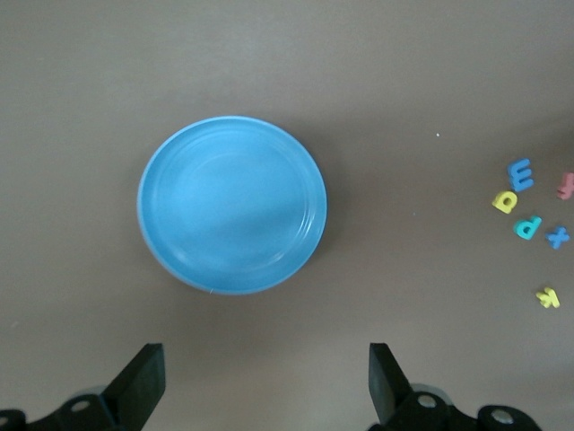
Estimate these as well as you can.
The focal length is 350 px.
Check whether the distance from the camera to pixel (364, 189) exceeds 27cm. yes
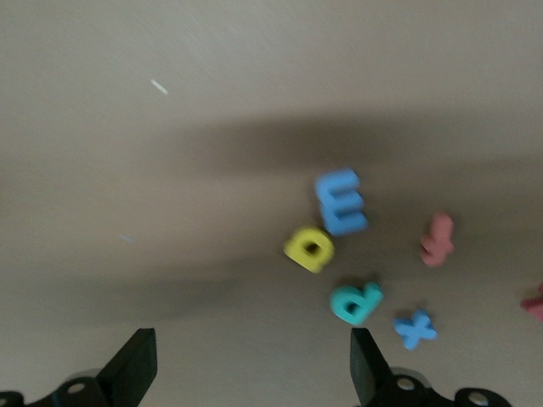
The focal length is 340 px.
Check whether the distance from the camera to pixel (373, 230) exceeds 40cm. no
